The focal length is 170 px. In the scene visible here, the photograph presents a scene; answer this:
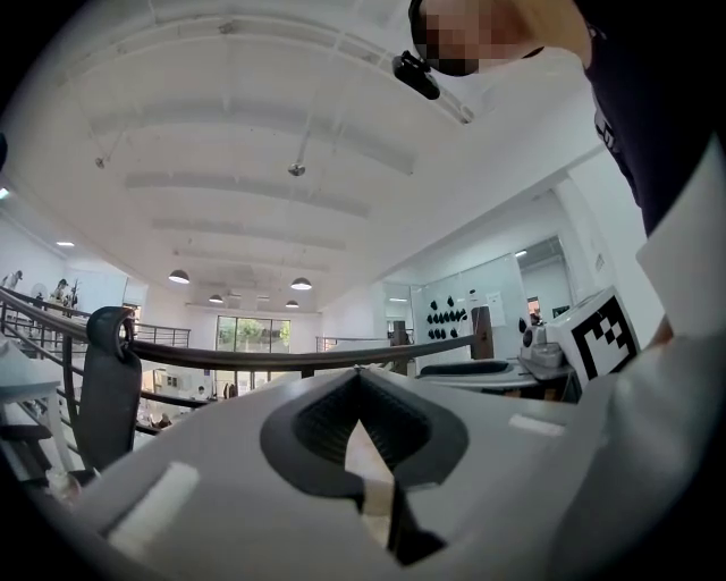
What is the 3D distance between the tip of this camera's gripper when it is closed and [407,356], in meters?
0.945

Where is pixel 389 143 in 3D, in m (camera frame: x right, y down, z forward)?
(0.460, -2.221, 2.150)

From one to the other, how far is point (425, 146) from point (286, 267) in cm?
520.3

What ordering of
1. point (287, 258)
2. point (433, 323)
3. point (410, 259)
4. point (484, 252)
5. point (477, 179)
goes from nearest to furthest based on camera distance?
point (477, 179) < point (410, 259) < point (484, 252) < point (433, 323) < point (287, 258)

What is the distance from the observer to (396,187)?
2.952 metres

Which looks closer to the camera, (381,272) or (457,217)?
(457,217)

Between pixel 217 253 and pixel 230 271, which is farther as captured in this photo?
pixel 230 271

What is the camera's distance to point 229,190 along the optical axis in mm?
2595

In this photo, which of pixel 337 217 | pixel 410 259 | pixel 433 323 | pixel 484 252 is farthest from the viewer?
pixel 433 323

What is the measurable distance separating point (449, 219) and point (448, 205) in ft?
0.635

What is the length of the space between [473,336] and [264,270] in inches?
250.99

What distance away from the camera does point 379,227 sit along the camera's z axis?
342.3cm

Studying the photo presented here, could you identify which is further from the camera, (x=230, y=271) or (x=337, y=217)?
(x=230, y=271)

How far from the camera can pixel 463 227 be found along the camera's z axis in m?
1.767

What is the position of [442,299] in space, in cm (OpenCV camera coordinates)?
(218.4, 28.4, 423.0)

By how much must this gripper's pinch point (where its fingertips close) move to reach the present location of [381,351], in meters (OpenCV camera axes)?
(0.108, 0.279, 0.757)

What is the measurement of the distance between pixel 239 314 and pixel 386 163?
24.701ft

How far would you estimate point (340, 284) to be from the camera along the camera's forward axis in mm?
5158

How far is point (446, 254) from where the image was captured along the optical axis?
387.9cm

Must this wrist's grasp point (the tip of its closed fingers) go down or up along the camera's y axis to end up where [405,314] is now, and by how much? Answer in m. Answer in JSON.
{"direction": "down", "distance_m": 0.709}

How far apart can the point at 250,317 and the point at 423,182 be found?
25.151 ft

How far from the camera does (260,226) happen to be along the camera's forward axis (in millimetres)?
3947

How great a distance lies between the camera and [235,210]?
10.712ft

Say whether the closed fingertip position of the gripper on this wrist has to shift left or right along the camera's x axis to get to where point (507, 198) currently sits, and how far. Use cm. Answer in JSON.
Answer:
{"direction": "right", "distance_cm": 142.5}

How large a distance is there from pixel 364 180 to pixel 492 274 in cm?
323.8

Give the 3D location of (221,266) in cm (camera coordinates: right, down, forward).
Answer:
(-491.1, -78.9, 513.0)

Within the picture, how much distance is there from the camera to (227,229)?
3.703 meters
